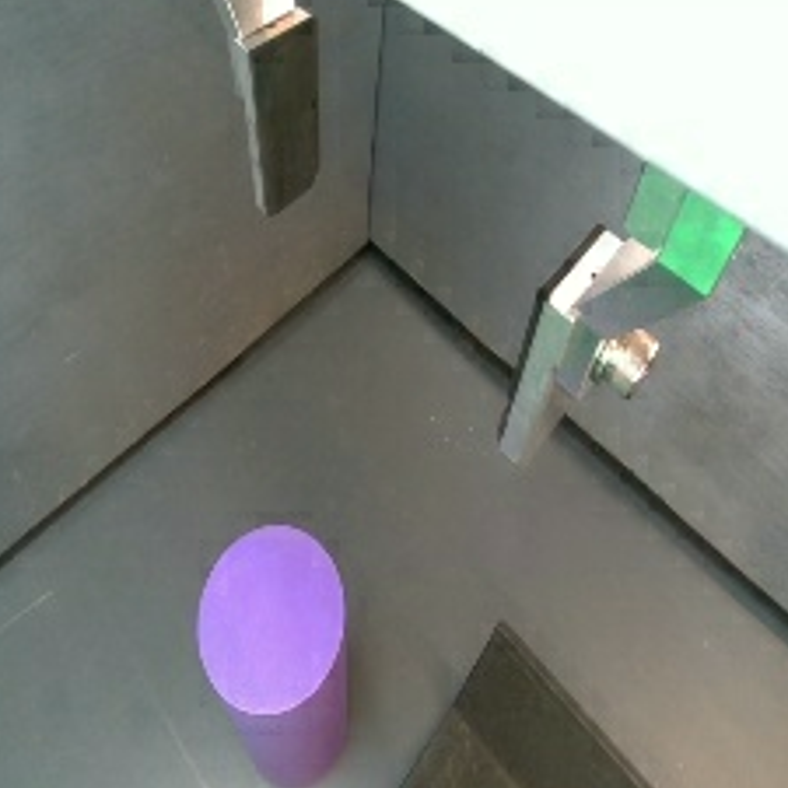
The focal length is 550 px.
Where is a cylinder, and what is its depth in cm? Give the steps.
Location: (271, 611)
Endpoints: (201, 656), (344, 656)
Size in the image = 344 - 201 = 143 px
Actual size ≈ 4.7 cm
Depth = focal length * actual size / size in the image = 550 * 4.7 / 143 = 18.1 cm
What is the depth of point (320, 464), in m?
0.33
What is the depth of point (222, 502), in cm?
31.9
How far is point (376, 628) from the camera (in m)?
0.29
